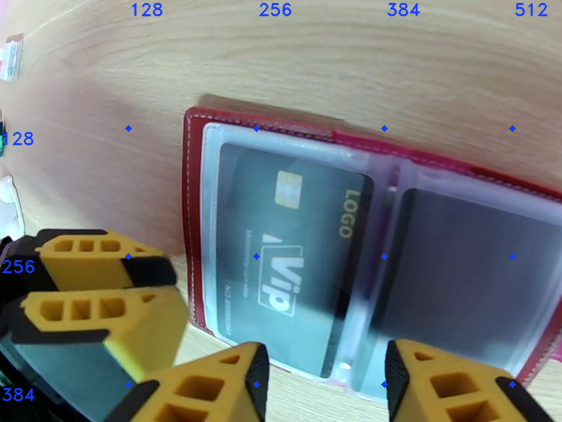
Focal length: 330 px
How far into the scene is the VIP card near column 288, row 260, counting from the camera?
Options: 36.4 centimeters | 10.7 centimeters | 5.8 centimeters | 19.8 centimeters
10.7 centimeters
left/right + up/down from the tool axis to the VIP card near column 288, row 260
Left: 1.3 centimeters, up: 1.6 centimeters
